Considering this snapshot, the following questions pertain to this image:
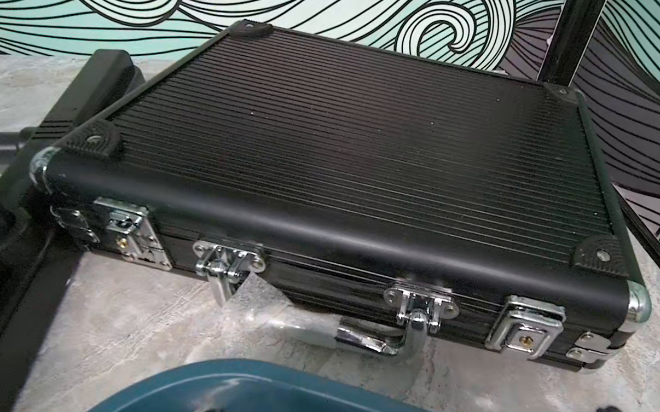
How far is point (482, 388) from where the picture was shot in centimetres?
18.0

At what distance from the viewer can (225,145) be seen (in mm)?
216

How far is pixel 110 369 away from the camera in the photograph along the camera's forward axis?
0.202 meters

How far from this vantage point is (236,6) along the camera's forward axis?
1.412ft

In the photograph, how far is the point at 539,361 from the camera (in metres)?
0.180

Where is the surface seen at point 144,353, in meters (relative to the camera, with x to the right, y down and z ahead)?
(-0.091, 0.070, 0.208)

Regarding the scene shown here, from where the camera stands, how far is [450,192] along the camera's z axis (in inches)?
7.56

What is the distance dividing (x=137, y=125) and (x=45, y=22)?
308 millimetres

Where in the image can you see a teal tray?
(265,383)

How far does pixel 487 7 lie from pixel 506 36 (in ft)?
0.144

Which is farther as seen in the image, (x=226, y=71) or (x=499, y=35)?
(x=499, y=35)

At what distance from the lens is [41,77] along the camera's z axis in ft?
1.334

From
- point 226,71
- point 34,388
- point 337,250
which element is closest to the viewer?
point 337,250

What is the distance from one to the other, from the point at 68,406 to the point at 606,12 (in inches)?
21.84

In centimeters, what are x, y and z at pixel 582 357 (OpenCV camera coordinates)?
(12.9, 7.3, 16.6)

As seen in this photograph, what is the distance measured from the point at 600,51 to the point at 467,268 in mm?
395

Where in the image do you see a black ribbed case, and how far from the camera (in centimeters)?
[350, 150], 21.5 centimeters

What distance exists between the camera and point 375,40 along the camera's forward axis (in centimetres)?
44.7

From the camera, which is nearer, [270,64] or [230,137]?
[230,137]
